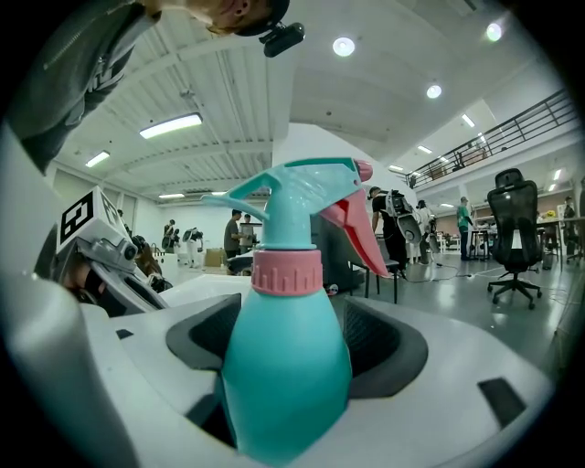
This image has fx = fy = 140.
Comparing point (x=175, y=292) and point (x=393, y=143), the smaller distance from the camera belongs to point (x=175, y=292).
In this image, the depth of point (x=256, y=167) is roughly 3.39 meters.
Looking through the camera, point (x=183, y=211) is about 4.53 meters away.
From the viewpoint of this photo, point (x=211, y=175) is 3.64 meters away.
